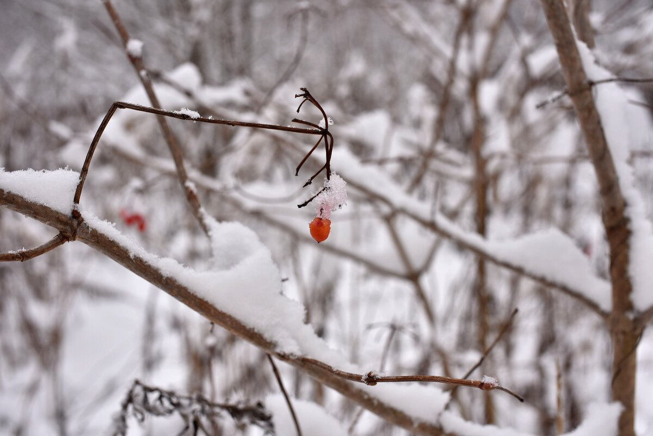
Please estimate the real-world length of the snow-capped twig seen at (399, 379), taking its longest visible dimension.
10.3 centimetres
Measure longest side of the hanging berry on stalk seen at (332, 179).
7.0 centimetres
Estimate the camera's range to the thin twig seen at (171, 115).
22.1 centimetres
